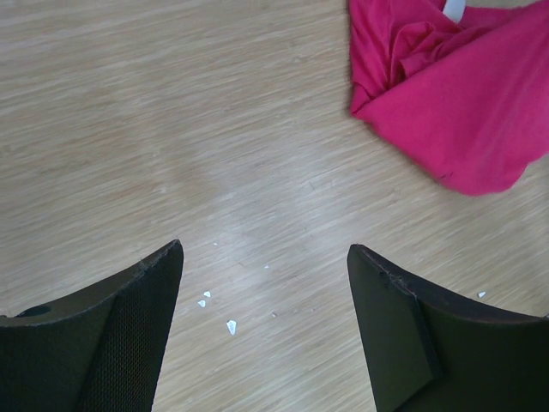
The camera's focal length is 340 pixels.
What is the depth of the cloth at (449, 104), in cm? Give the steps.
Physical size ≈ 18.8 cm
Opposite edges: (449, 19), (449, 187)
Size in the image = 187 - 19 = 168 px
Distance from the camera = focal length * physical size / size in the image = 340 * 18.8 / 168 = 38.0 cm
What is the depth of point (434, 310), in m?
0.075
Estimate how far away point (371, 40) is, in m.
0.348
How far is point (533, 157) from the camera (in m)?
0.411
